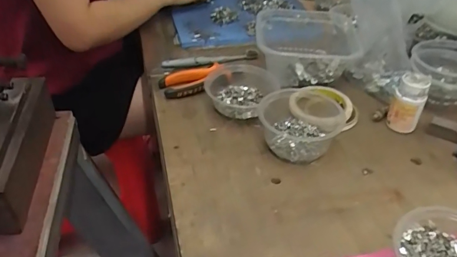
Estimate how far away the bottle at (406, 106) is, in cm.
62.7
